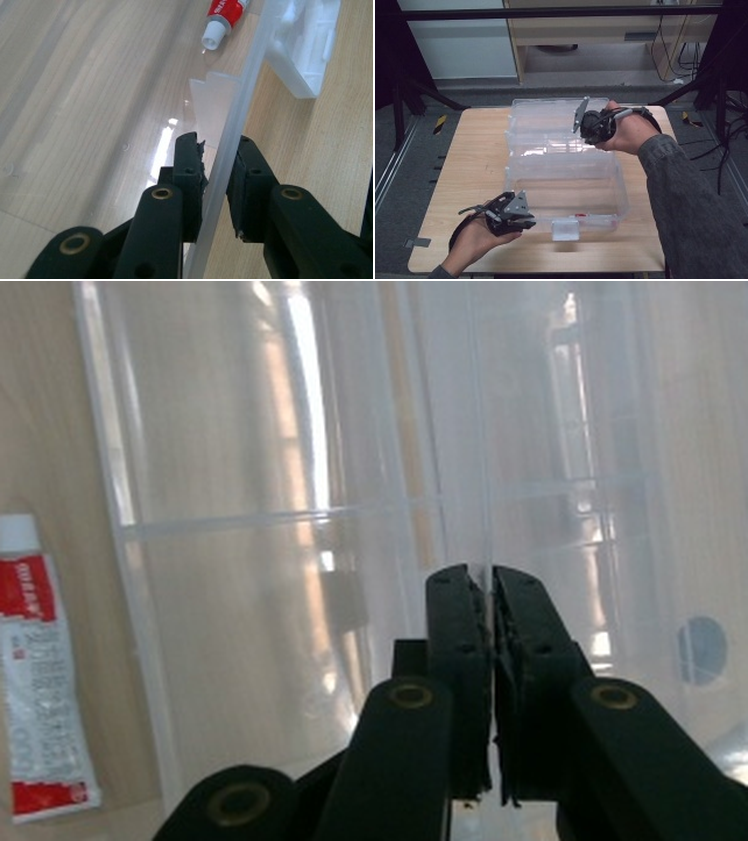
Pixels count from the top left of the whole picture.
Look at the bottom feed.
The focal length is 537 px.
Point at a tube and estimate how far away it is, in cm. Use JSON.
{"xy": [33, 675], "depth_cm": 22.9}
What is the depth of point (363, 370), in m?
0.291
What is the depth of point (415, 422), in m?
0.296
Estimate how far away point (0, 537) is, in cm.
22.1
